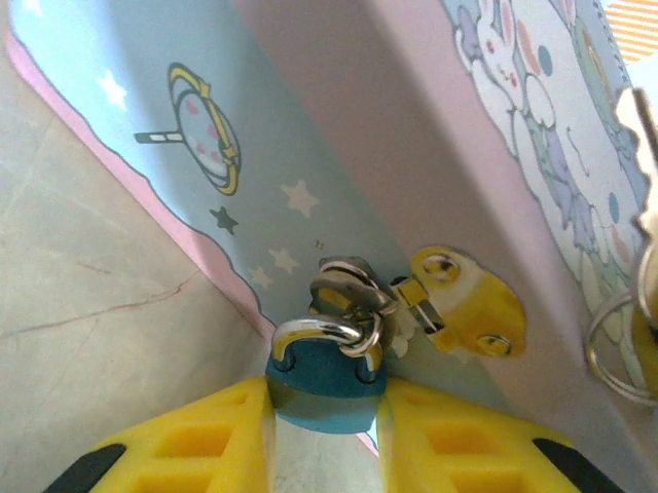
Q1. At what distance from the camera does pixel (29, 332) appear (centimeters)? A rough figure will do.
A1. about 7 cm

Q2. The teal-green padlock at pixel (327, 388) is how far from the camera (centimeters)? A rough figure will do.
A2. about 8 cm

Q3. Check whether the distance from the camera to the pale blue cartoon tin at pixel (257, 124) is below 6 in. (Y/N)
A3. Y

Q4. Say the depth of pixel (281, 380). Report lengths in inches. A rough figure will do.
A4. about 3 in

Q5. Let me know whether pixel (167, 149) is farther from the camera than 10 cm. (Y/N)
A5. N

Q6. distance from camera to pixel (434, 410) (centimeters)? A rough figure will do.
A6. about 7 cm

